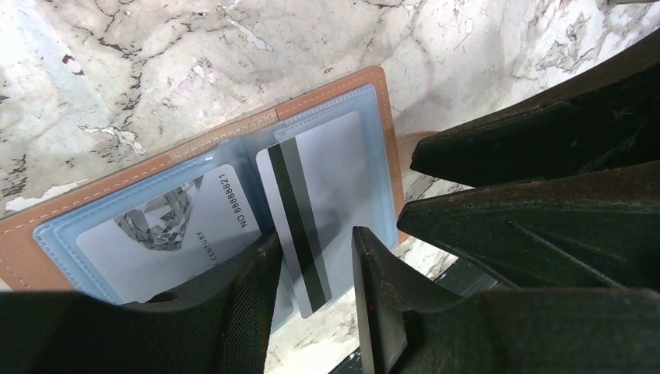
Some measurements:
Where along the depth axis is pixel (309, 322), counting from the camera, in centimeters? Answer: 19 cm
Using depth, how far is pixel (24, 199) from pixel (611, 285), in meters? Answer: 0.18 m
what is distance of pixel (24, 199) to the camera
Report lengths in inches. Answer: 4 in
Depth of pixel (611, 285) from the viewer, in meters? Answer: 0.10 m
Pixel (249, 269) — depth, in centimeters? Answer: 9 cm
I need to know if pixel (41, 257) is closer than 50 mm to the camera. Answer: nope
